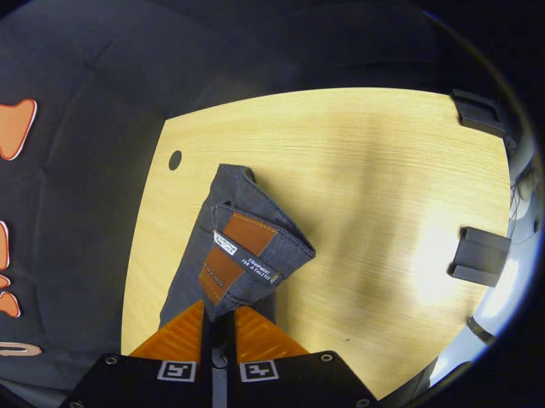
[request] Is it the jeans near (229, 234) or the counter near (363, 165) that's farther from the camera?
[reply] My answer is the counter.
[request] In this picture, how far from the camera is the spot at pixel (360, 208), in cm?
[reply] Approximately 24.5 cm.
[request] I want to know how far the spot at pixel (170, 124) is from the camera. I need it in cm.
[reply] 54.2 cm or so.
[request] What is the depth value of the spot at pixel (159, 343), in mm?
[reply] Approximately 73 mm.
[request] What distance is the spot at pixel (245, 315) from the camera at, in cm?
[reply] It's 11.2 cm away.
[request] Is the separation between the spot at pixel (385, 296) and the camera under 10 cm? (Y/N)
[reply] N
